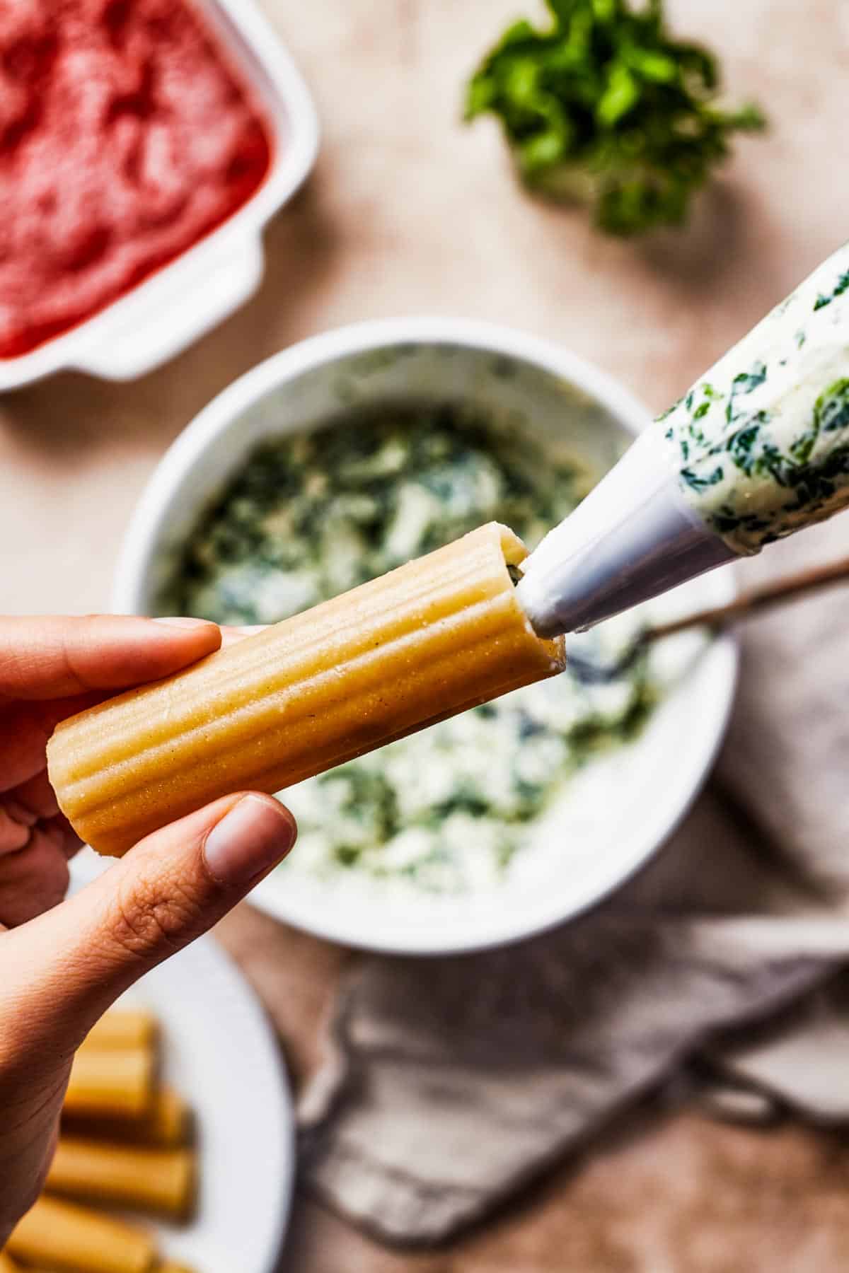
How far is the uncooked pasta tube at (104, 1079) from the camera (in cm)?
51.3
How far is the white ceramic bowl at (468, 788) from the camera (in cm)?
47.8
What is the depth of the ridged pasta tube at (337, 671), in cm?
33.4
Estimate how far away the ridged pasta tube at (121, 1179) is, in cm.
52.5
